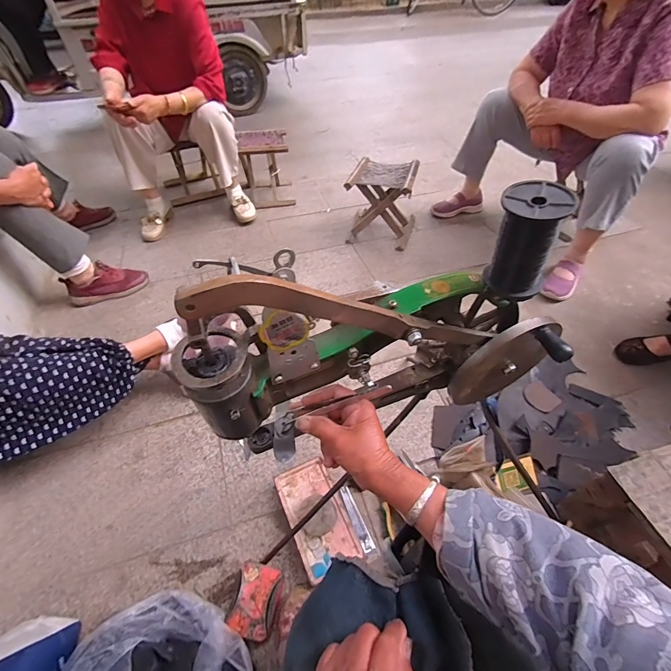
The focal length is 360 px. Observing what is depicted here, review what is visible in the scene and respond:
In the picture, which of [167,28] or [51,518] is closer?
[51,518]

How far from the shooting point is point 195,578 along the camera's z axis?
774mm

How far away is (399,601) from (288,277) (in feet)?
1.08

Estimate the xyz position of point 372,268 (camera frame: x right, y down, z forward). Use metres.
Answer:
(0.137, -0.248, 1.352)

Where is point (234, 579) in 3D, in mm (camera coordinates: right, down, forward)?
(-213, 517, 769)

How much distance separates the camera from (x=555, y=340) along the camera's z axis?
439 mm

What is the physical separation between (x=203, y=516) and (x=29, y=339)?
22.78 inches

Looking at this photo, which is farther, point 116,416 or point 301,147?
point 301,147

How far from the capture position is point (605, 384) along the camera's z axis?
1006 mm

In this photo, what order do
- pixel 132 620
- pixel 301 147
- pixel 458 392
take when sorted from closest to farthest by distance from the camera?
pixel 458 392 < pixel 132 620 < pixel 301 147

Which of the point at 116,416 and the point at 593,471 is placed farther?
the point at 116,416

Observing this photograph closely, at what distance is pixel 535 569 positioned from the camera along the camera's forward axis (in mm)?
294

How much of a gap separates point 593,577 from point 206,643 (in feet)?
2.16

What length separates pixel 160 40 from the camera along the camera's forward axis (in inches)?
49.08

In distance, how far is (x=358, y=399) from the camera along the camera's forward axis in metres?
0.40

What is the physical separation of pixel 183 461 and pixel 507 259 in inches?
34.98

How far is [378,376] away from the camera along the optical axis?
1.05 metres

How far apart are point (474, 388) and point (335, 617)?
1.051 feet

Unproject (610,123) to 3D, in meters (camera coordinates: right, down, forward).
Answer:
(0.724, -0.559, 0.956)

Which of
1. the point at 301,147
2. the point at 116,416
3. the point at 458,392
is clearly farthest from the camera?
the point at 301,147

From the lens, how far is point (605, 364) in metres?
1.04

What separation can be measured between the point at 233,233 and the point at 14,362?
0.97 metres

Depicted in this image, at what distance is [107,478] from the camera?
0.91 m
